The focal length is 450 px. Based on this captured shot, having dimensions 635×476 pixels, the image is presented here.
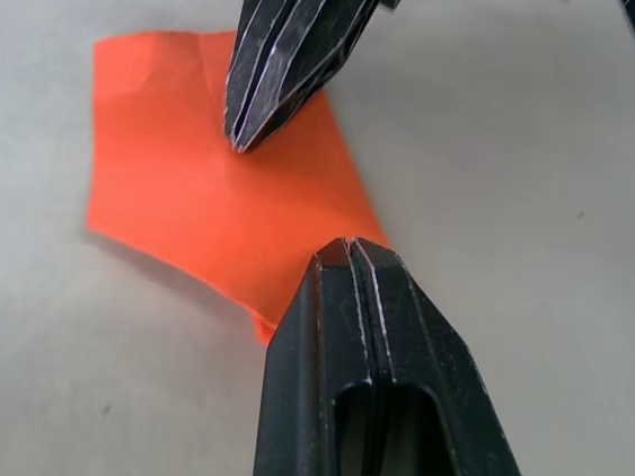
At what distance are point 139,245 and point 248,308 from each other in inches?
1.15

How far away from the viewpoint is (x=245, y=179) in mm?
111

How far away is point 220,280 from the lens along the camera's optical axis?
3.61 inches

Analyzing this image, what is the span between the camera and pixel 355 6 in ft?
0.337

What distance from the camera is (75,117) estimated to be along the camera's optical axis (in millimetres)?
116

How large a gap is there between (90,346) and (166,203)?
1.36 inches

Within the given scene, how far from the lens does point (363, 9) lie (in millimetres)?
105

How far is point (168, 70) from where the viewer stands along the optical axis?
12.4cm

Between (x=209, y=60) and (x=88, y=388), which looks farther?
(x=209, y=60)

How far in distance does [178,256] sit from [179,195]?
0.017m

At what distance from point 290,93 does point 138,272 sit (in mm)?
55

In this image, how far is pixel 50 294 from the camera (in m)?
0.098

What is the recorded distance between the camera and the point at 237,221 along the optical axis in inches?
4.04

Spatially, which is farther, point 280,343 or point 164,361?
point 164,361

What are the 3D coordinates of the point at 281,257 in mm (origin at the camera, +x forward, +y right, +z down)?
(98, -8, 4)

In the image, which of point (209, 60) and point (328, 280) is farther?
point (209, 60)

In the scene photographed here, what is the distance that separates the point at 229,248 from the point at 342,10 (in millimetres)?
61

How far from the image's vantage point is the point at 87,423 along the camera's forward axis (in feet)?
0.273

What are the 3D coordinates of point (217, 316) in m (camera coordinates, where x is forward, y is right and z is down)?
(0.098, -0.022, 0.017)

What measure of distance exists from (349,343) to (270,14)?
0.274 ft

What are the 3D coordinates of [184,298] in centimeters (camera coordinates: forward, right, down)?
(10.0, -3.0, 1.3)
